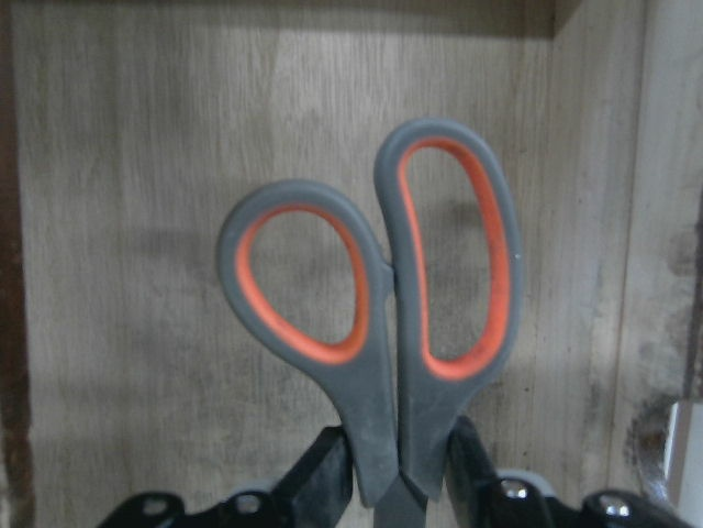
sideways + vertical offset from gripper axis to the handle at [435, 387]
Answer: Right by 10mm; up by 28mm.
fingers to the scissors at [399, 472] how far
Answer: Approximately 24mm.
